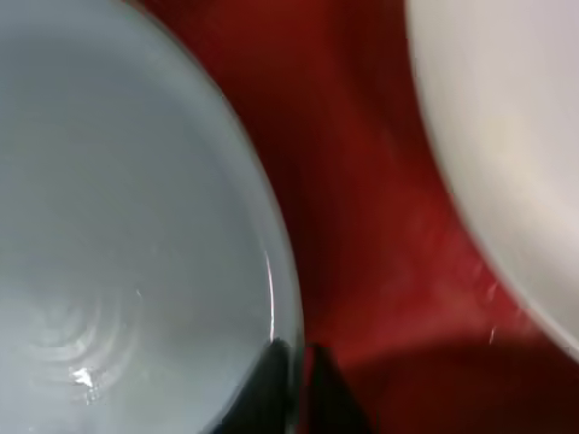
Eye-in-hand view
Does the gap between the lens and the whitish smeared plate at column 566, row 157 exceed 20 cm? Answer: no
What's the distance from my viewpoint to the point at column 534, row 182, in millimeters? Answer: 83 mm
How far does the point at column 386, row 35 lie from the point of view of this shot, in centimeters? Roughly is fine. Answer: 9 cm
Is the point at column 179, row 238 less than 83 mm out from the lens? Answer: no
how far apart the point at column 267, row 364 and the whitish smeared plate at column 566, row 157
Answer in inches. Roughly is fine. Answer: 3 in
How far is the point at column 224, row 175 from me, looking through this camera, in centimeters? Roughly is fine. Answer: 11 cm
